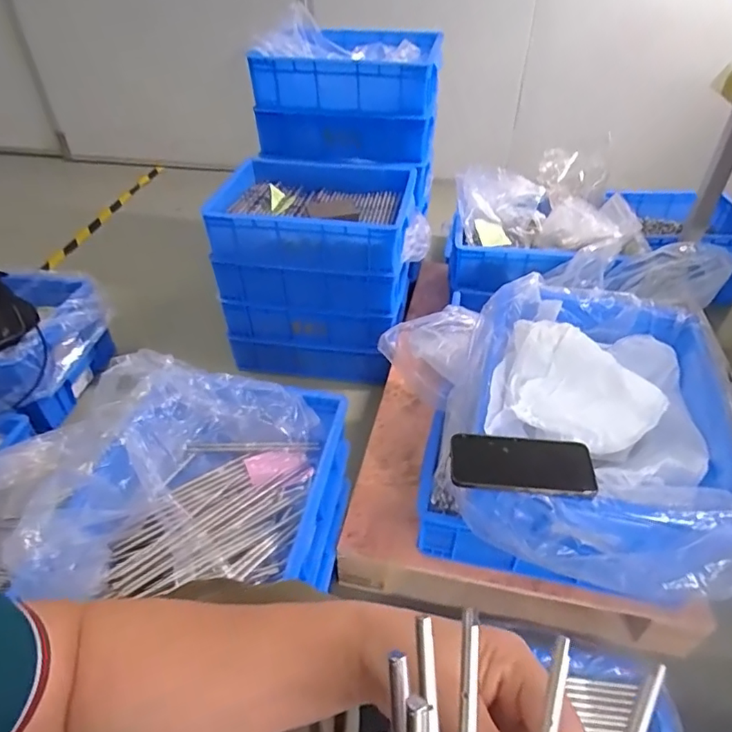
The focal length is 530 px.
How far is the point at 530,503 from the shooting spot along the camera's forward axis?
60.8 cm

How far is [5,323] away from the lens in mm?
1170

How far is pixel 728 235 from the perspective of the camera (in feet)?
4.63

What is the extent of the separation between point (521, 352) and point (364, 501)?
368 mm

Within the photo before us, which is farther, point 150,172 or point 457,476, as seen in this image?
point 150,172

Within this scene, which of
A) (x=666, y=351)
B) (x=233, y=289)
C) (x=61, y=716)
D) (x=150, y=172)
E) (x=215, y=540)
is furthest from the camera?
(x=150, y=172)

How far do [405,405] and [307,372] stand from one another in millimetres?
318

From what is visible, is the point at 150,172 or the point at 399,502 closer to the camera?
the point at 399,502

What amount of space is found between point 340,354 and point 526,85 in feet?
4.59

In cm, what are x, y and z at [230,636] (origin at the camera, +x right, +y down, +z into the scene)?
(-8.0, 16.0, 30.8)

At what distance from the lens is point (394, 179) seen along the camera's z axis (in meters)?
1.21

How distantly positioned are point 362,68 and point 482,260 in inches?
18.15

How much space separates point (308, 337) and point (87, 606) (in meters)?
0.92

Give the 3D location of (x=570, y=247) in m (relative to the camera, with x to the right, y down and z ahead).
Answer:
(0.421, -0.243, 1.083)

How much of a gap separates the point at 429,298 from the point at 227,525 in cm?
84.5

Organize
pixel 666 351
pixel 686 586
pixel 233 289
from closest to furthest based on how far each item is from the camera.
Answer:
pixel 686 586 → pixel 666 351 → pixel 233 289

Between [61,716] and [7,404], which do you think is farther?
[7,404]

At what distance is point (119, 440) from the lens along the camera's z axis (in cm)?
73.6

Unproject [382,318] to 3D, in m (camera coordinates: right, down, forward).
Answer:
(0.037, -0.101, 1.140)

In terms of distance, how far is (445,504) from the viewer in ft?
2.57

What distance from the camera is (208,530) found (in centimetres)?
71.2

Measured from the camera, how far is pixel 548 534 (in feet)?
2.05

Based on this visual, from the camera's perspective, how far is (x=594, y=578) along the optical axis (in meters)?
0.59
